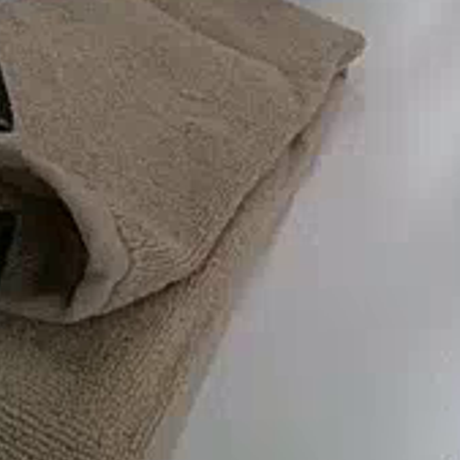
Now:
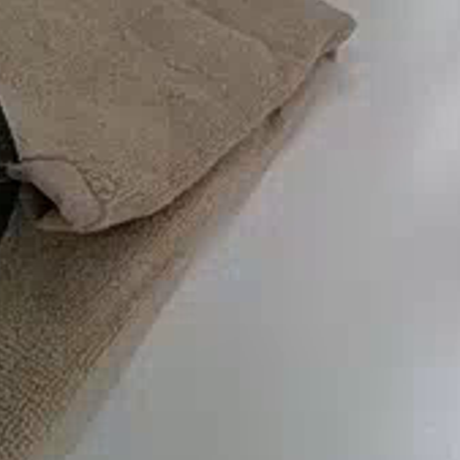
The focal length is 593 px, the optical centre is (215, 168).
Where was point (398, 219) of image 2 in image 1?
[416, 226]
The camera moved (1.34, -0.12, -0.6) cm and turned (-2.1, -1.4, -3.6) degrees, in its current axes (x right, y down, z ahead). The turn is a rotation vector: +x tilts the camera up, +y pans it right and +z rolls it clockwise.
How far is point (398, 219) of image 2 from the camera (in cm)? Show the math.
In image 1: (416, 226)
Lens distortion: small
With the camera's turn undone = (416, 226) rotated by (2.1, 1.4, 3.6) degrees = (428, 218)
Parallax in x = 428 - 398 = 30 px
Pixels from centre = 428 - 215 = 213 px
Depth = (focal length · move right - pixels from centre · move ahead) / parallax = (593 · 1.34 - 213 · (-0.6)) / 30 = (794.62 - (-127.8)) / 30 = 922.42 / 30 = 30.7 cm
